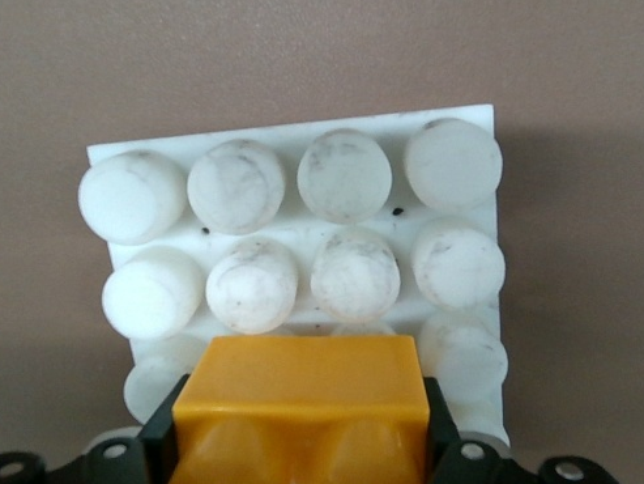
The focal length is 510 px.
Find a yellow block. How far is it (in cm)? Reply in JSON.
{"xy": [294, 424], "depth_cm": 12.1}
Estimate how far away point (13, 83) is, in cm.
16.0
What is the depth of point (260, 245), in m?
0.161
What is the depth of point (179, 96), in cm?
16.2
